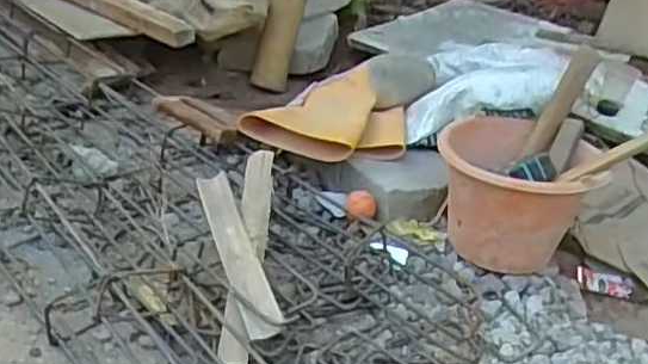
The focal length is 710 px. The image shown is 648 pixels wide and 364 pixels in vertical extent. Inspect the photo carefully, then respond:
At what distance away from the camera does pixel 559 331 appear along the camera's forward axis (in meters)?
0.986

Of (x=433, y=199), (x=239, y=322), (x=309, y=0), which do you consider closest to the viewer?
(x=239, y=322)

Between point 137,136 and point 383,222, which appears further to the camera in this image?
point 137,136

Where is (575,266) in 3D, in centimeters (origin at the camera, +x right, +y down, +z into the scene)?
(39.1, 13.2, 111.3)

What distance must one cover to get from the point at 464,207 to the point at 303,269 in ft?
0.821

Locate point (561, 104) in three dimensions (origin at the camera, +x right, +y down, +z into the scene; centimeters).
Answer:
(36.9, -12.1, 111.4)

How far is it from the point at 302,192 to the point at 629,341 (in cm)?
53.5

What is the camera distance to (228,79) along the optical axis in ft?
5.796

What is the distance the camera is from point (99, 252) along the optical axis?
41.78 inches

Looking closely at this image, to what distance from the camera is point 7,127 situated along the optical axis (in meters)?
1.219

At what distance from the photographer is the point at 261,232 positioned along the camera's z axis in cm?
96.9

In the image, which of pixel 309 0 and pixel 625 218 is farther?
pixel 309 0

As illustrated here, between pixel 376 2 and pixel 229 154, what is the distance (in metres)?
1.113

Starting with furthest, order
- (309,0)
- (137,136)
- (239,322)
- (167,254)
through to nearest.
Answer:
(309,0) > (137,136) > (167,254) > (239,322)

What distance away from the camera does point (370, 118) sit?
1.290 m

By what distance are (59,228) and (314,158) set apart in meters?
0.421

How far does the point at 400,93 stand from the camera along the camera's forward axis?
1.377 metres

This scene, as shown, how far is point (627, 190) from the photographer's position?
4.211ft

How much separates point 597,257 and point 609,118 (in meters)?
0.407

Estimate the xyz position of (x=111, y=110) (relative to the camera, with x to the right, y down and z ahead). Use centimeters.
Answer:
(-39.9, -13.5, 134.0)

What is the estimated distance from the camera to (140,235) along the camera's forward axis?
1.077 m

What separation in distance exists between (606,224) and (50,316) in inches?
34.09

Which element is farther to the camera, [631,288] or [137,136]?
[137,136]
